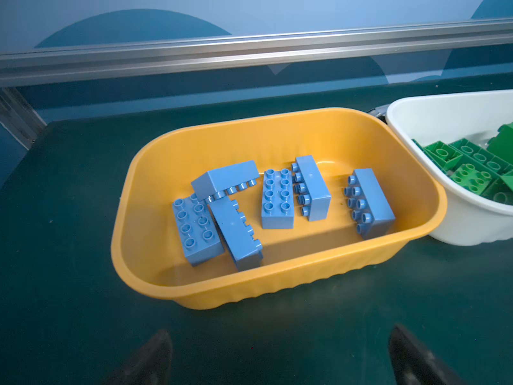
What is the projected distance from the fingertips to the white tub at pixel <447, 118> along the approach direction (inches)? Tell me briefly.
Approximately 8.4 in.
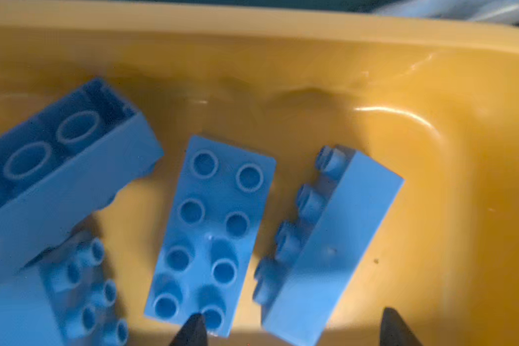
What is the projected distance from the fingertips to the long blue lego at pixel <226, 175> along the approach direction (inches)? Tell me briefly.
Approximately 1.5 in.
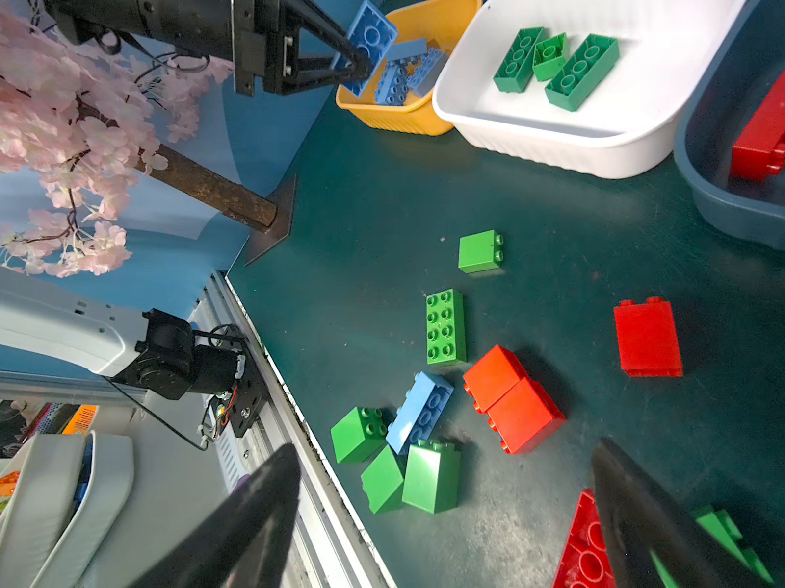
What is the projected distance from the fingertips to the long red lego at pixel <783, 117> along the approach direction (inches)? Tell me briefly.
Approximately 6.1 in.
